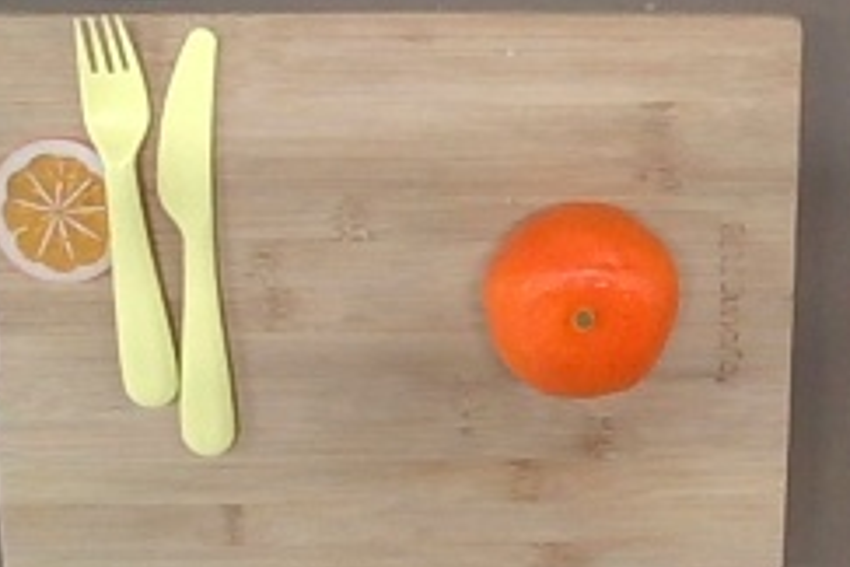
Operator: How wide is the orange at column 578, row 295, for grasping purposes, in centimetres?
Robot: 7.1 centimetres
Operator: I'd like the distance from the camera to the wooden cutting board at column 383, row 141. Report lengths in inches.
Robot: 21.0 inches
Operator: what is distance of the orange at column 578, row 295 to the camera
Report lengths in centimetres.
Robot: 48.7 centimetres
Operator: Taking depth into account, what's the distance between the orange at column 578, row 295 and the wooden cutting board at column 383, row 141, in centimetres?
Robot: 10.6 centimetres
